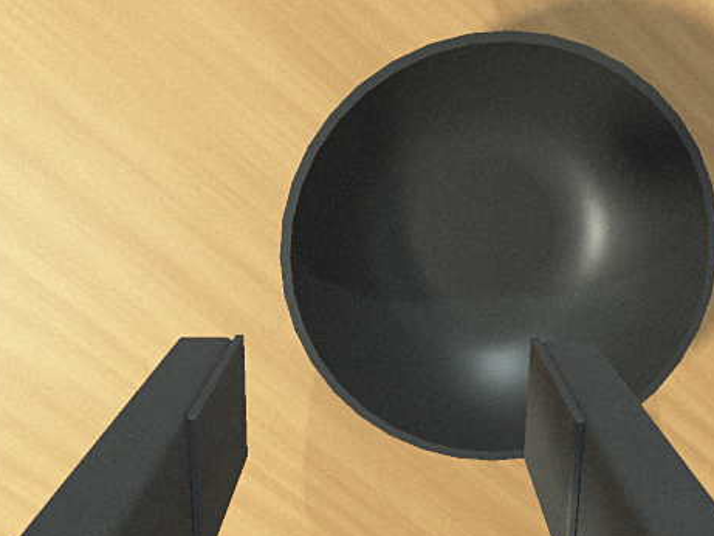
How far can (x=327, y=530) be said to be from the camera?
28.7cm

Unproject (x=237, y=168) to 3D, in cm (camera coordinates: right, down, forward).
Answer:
(-4.1, -3.5, 25.4)

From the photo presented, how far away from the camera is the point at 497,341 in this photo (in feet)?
0.846

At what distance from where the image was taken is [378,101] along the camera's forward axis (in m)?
0.217

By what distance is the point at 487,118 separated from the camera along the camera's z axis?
0.239m

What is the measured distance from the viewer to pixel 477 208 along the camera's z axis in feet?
0.822

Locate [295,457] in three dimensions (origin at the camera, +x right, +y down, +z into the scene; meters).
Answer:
(-0.023, 0.071, 0.280)

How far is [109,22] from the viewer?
0.243 meters

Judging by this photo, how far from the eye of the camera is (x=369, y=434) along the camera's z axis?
0.908 ft

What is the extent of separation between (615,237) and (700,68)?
6.5cm

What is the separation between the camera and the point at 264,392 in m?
0.274

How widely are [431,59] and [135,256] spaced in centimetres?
12.8
